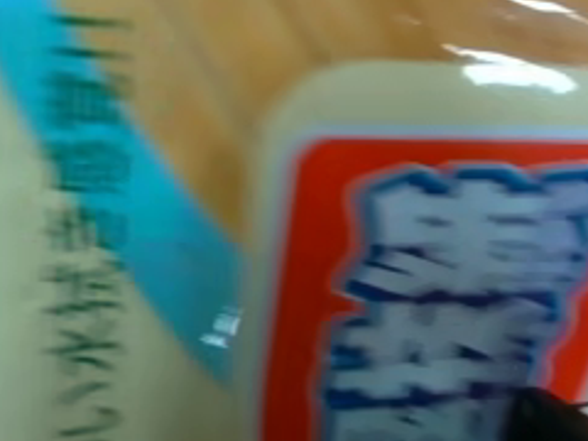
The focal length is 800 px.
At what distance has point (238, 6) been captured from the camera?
0.066 m

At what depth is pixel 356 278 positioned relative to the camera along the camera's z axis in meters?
0.082

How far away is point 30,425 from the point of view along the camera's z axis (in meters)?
0.079

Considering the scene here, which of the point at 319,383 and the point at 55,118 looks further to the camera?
the point at 319,383

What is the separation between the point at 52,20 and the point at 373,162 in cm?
3.2

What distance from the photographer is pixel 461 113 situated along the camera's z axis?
77 millimetres

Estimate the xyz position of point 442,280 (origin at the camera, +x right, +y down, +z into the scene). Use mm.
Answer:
(15, 6, 87)

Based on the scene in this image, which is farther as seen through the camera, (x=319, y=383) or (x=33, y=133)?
(x=319, y=383)

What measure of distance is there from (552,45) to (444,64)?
0.011 meters

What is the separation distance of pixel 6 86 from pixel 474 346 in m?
0.058

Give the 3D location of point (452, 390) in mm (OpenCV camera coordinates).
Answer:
(17, 19, 96)

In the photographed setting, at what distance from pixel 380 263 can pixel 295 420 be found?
21mm

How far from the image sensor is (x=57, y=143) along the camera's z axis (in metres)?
0.067

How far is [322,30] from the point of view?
68 millimetres

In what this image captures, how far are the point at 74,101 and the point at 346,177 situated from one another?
1.01 inches

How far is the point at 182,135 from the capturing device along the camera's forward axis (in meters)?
0.068

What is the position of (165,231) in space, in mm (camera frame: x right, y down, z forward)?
(-12, 1, 72)

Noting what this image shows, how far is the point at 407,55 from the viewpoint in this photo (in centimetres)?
7.2

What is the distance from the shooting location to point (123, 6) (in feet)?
0.211

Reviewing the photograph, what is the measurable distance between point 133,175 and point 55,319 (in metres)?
0.016
